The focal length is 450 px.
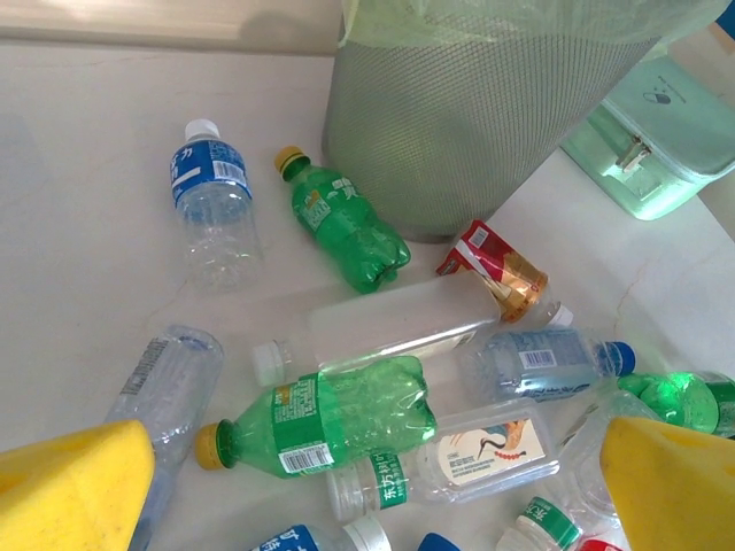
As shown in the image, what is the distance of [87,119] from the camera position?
0.44 m

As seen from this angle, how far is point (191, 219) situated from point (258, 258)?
0.06m

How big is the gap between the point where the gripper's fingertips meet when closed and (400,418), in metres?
0.21

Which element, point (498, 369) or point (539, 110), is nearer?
point (539, 110)

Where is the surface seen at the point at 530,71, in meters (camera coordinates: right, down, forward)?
(0.104, -0.131, 0.289)

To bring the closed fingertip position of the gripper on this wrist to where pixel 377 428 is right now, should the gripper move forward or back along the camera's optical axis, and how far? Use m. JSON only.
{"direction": "forward", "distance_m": 0.203}

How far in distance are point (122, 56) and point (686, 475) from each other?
59.6 centimetres

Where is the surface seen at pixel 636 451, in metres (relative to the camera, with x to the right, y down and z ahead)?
(0.049, 0.032, 0.082)

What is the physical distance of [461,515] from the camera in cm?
34.4

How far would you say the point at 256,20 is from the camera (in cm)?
55.0

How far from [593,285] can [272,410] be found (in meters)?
0.39

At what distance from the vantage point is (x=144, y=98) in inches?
18.54

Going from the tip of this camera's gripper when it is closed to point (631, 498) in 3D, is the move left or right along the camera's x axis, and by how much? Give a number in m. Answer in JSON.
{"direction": "right", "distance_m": 0.048}

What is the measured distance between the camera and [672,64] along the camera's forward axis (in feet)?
2.10

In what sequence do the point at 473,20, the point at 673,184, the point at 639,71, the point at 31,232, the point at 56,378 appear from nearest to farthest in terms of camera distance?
the point at 473,20, the point at 56,378, the point at 31,232, the point at 673,184, the point at 639,71

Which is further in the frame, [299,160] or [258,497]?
[299,160]

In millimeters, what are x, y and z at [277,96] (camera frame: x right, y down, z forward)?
(-106, -207, 523)

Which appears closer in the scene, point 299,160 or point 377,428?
point 377,428

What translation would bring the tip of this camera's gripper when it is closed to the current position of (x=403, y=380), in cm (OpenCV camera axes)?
(2.1, 3.4, 20.0)

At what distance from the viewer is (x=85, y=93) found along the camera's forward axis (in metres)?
0.45

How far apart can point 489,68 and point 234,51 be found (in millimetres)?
406

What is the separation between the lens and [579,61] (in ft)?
0.94

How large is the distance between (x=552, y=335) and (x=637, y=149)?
0.30 metres

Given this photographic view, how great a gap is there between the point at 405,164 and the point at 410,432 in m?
0.21

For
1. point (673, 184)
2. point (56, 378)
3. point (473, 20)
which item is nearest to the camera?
point (473, 20)

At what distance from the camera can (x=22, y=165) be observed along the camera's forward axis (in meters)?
0.40

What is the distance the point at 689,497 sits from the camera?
6.9 cm
